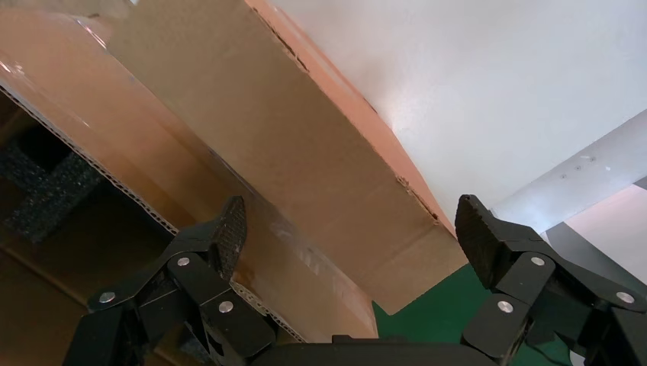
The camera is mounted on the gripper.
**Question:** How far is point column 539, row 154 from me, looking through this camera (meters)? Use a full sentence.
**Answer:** Point column 539, row 154 lies at roughly 0.405 m from the camera.

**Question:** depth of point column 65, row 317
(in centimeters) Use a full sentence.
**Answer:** Point column 65, row 317 has a depth from the camera of 39.4 cm.

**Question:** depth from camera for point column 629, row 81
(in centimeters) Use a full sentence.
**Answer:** Point column 629, row 81 has a depth from the camera of 36.6 cm.

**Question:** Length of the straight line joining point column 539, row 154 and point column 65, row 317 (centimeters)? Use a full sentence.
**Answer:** A string stretched from point column 539, row 154 to point column 65, row 317 would measure 60.6 cm.

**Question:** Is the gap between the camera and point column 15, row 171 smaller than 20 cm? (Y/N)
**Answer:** N

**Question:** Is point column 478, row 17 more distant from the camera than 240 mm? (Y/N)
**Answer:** Y

